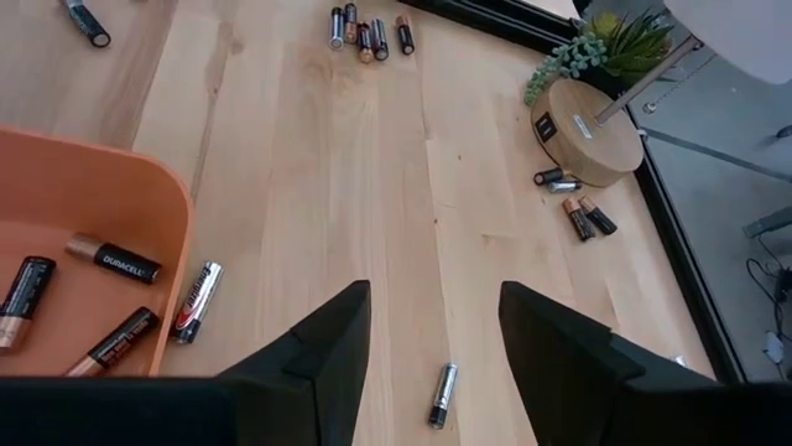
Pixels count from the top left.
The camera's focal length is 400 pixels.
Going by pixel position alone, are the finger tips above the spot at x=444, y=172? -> No
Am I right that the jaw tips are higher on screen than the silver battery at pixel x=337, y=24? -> No
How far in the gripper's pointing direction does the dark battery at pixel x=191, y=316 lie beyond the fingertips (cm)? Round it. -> About 11 cm
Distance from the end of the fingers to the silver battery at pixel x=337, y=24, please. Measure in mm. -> About 373 mm
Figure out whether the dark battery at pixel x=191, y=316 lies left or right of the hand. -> Left
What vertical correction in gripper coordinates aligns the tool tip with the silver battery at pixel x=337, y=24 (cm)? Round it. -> Up 10 cm
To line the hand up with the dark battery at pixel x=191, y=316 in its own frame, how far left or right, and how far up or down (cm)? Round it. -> Left 13 cm, down 8 cm
